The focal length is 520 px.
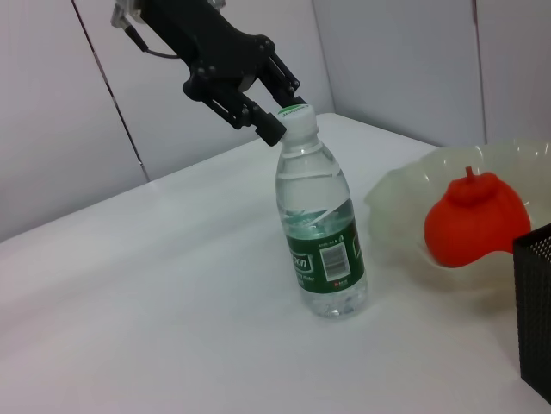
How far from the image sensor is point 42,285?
2.110 ft

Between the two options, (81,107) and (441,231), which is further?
(81,107)

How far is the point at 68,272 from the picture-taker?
2.154 ft

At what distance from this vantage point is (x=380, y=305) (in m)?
0.453

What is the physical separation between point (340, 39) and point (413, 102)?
0.194 metres

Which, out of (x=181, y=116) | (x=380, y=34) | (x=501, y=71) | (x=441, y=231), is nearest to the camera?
(x=441, y=231)

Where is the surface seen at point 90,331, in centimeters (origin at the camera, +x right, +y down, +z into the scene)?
(-19.1, 12.4, 52.8)

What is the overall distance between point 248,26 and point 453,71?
0.378m

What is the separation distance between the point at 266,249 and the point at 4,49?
0.481 m

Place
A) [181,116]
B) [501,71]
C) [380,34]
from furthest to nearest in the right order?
[181,116]
[380,34]
[501,71]

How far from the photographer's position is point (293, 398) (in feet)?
1.266

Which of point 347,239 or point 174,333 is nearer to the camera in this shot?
point 347,239

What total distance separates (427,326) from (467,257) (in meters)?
0.068

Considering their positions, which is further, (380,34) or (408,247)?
(380,34)

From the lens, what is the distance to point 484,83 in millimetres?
576

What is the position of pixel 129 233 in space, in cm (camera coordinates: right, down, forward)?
(-20.6, 3.4, 71.2)

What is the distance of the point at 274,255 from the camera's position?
56.9 centimetres

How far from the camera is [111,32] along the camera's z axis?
0.784m

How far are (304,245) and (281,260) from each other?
0.470ft

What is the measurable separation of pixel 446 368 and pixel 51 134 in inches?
26.40

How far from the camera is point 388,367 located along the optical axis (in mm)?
389

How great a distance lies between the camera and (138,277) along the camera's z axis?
600mm

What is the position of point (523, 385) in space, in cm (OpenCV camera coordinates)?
(15.9, 11.7, 34.7)
